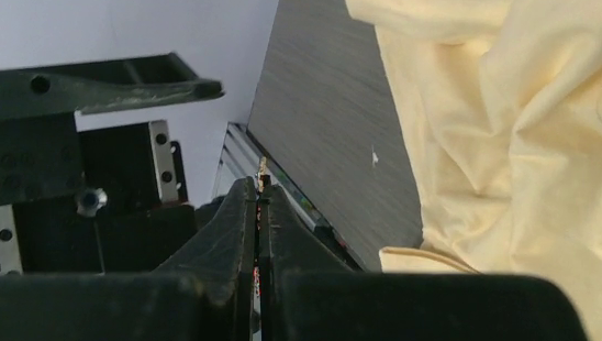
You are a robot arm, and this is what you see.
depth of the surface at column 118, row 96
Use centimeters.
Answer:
18.0 cm.
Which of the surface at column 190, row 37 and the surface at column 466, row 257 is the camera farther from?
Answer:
The surface at column 190, row 37.
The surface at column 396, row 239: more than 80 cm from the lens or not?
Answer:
No.
